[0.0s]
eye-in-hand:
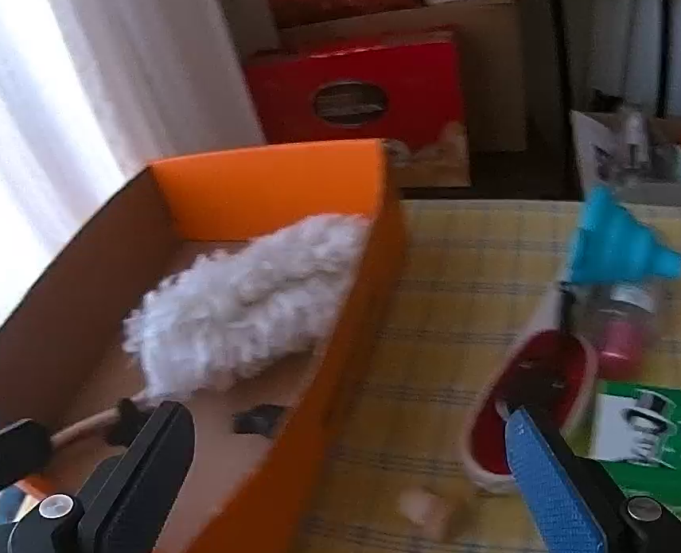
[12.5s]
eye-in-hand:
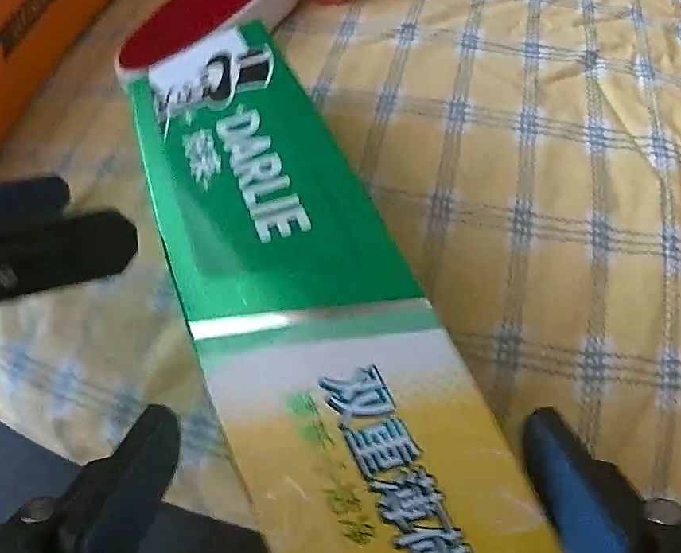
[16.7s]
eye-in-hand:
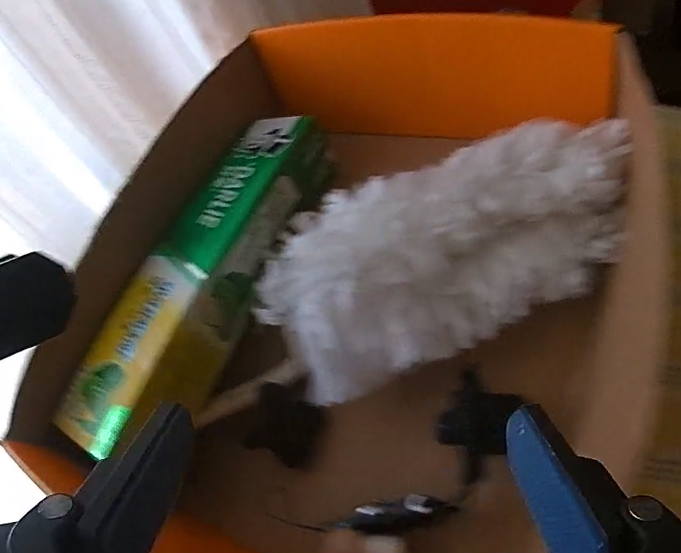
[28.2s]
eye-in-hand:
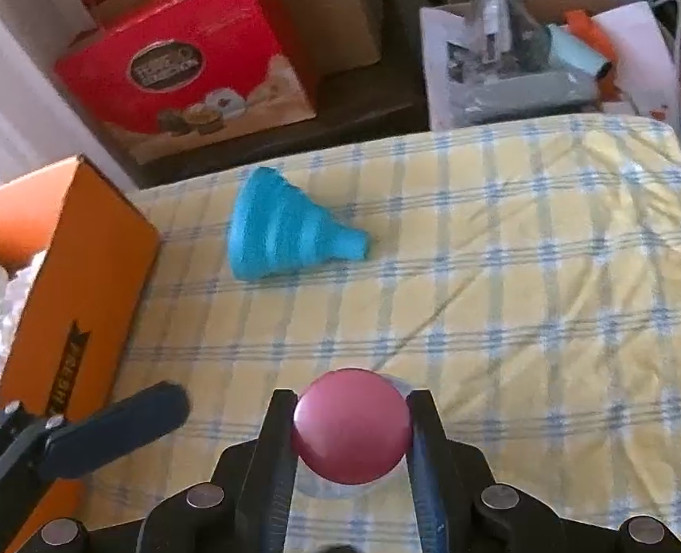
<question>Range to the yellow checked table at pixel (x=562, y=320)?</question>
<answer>Around 219 mm.</answer>
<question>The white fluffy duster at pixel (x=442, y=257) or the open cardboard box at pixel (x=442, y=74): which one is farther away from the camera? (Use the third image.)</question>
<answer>The open cardboard box.</answer>
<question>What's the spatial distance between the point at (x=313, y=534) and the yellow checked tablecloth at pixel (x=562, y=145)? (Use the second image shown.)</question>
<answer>Around 161 mm.</answer>
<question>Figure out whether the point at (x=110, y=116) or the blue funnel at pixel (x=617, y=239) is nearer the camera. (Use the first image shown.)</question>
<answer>The blue funnel at pixel (x=617, y=239).</answer>
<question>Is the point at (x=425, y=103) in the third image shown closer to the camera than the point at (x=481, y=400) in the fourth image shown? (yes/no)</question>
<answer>No.</answer>
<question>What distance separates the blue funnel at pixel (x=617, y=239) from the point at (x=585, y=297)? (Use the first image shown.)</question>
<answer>Around 49 mm.</answer>
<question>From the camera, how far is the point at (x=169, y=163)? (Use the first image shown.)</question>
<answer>Around 416 mm.</answer>
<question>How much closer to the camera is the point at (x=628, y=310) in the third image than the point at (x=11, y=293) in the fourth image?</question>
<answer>115 mm.</answer>
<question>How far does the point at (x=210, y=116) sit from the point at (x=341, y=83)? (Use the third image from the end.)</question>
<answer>Around 77 mm.</answer>
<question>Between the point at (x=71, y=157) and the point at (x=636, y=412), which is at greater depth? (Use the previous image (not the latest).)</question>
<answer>The point at (x=71, y=157).</answer>
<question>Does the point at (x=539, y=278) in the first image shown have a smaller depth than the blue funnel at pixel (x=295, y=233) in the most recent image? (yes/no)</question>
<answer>No.</answer>
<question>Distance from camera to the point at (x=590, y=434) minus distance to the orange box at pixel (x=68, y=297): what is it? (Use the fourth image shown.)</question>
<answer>Around -65 mm.</answer>
